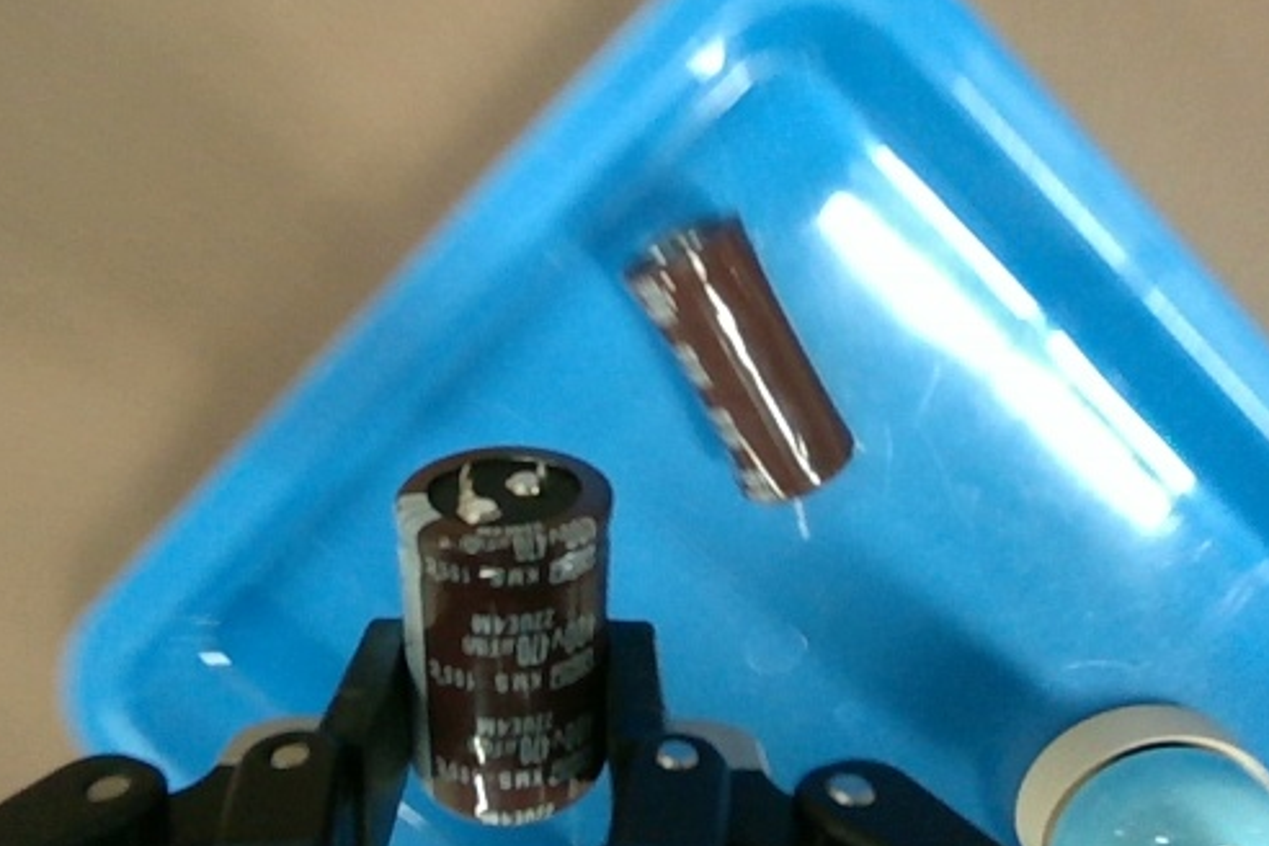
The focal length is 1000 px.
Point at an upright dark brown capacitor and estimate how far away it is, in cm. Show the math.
Pixel: (504, 584)
Opposite edges: (502, 450), (502, 824)
Size in the image = 824 - 450 = 374 px
True size ≈ 5.2 cm
Distance = focal length × true size / size in the image = 1000 × 5.2 / 374 = 13.9 cm
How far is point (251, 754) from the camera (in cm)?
11.9
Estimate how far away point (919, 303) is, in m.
0.234
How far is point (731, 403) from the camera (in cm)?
21.5
